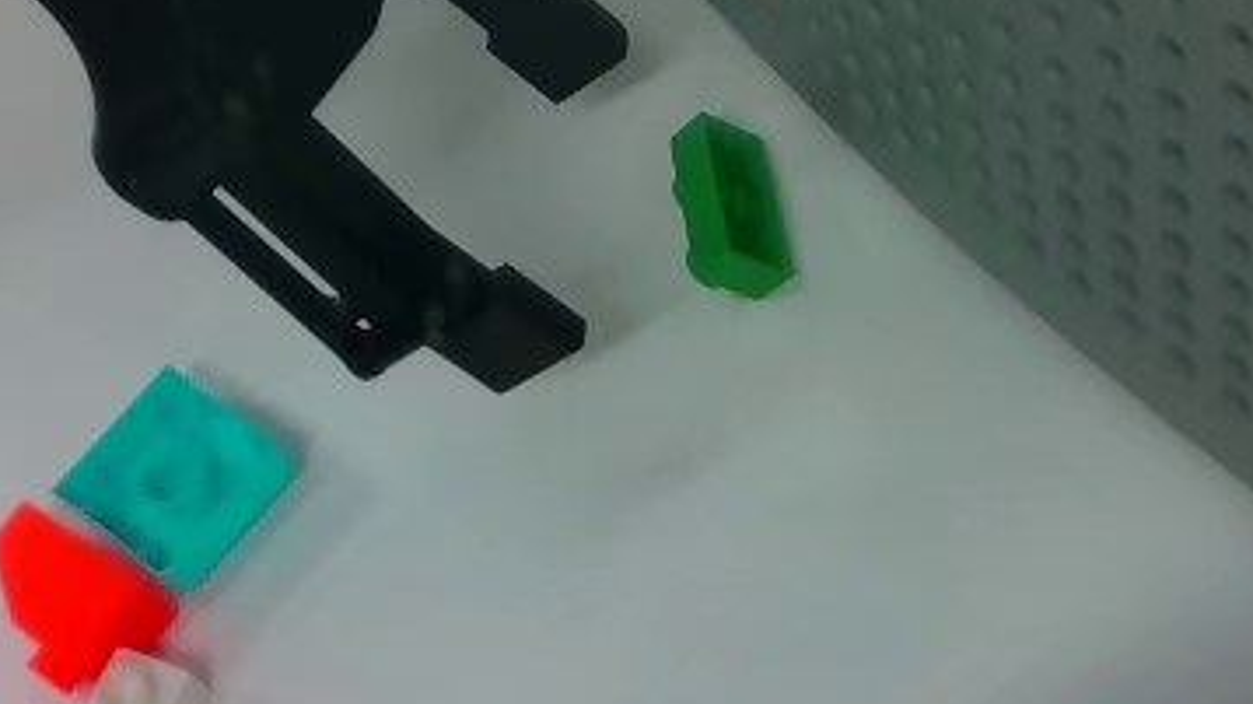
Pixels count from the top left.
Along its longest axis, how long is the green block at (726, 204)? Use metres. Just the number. 0.034
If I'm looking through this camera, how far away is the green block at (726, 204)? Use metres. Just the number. 0.370
